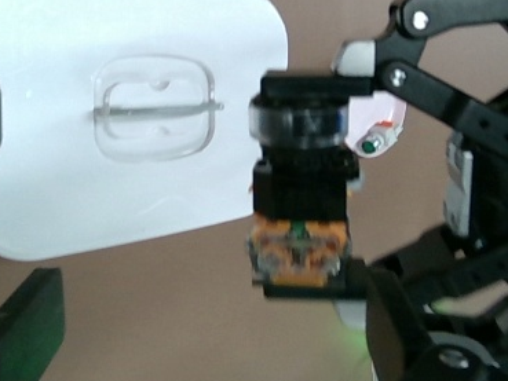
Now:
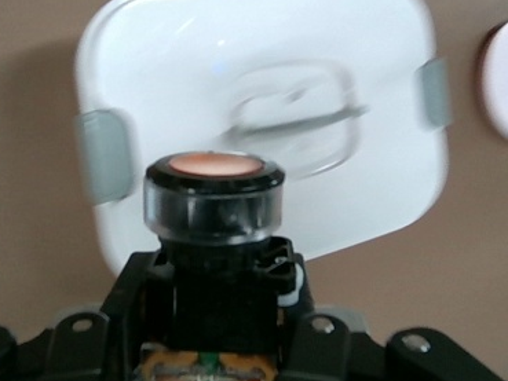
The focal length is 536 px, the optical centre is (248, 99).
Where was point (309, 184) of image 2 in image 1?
[166, 167]
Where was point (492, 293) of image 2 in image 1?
hidden
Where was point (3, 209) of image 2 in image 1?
out of view
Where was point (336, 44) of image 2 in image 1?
[205, 45]
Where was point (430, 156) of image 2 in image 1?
hidden
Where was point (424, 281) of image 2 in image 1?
hidden
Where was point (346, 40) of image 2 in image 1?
[214, 43]
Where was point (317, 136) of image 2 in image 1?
[177, 125]
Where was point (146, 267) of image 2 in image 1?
on the gripper
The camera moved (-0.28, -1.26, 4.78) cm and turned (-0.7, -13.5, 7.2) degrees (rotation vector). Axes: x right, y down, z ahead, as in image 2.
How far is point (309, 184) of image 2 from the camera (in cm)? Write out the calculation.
Same point in image 1: (166, 167)
Lens distortion: small
Corrected for the turn = (166, 167) rotated by (0.7, 13.5, -7.2) degrees = (301, 162)
Shift in y = 162 − 184 = -22 px
Pixels from centre = 162 − 99 = 63 px
Depth = (focal length × move down − pixels from centre × move ahead) ÷ shift = (536 × (-1.26) − 63 × 4.78) ÷ (-22) = (-675.36 − 301.14) ÷ (-22) = -976.5 ÷ (-22) = 44.4 cm
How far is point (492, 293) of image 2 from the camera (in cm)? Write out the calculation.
Same point in image 1: hidden, so can't triangulate
Depth by eye ≈ 76.1 cm
